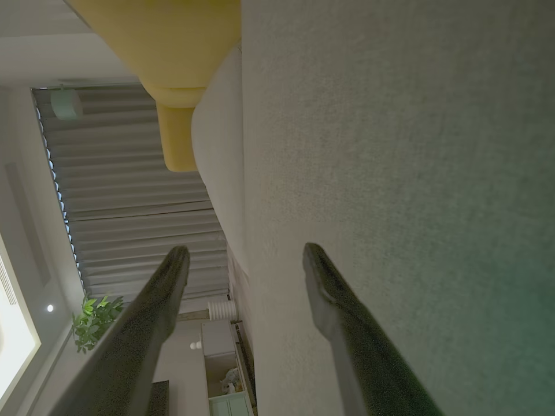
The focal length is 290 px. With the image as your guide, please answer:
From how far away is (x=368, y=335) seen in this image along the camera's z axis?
0.224 ft

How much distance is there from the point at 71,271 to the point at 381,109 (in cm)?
432.3

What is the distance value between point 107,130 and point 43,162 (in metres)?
0.826

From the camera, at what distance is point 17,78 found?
2.328m

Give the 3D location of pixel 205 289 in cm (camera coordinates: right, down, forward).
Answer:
(-107.2, 122.3, 408.2)

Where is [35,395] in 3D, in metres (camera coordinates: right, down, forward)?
(-2.380, 1.851, 2.337)

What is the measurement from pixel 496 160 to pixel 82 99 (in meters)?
3.960

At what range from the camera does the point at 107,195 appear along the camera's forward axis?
3.388m

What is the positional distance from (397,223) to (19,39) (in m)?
2.121

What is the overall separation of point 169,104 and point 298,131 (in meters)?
2.318

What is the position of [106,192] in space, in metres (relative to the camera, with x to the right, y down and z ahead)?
(-2.156, -0.210, 3.375)

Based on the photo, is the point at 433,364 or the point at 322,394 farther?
the point at 322,394

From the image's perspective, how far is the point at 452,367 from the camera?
0.334 ft

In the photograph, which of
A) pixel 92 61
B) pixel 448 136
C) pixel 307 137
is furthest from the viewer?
pixel 92 61

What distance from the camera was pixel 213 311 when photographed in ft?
11.133

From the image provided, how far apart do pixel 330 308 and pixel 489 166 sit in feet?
0.198

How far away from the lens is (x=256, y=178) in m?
0.314

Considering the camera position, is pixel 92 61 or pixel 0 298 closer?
pixel 92 61

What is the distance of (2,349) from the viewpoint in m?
2.169

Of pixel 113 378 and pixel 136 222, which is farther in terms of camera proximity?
pixel 136 222

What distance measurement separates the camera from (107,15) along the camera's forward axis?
0.505m

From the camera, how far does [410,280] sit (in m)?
0.117

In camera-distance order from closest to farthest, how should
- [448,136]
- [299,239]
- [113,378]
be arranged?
1. [113,378]
2. [448,136]
3. [299,239]
